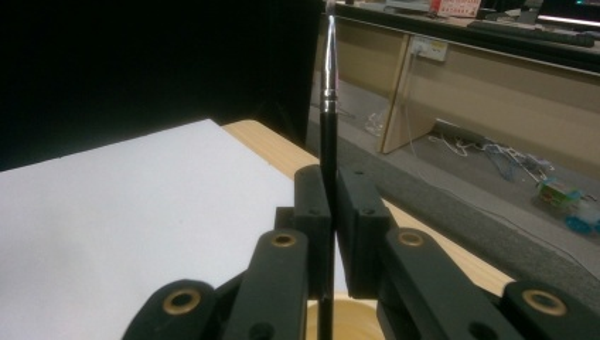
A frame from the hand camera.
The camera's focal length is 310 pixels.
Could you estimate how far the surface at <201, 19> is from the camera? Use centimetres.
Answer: I'd estimate 101.7 centimetres.
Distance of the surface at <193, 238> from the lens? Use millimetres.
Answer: Depth: 349 millimetres.
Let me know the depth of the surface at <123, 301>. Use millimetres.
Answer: 282 millimetres or so.
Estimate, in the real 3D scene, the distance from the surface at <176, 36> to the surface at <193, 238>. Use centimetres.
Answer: Best guess: 84.5 centimetres.
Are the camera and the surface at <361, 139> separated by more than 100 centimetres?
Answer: Yep.
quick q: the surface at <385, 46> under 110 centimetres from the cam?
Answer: Nope.
